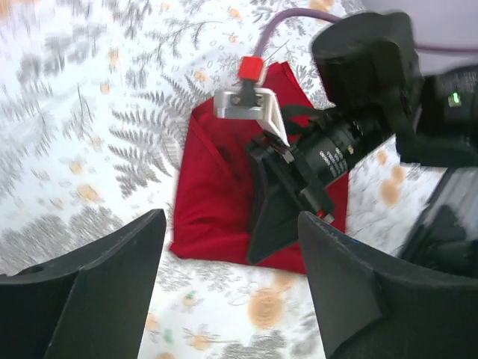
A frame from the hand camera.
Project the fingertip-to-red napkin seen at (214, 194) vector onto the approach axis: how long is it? 11.4 cm
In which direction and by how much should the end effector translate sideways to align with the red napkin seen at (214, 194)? 2.0 cm to the left
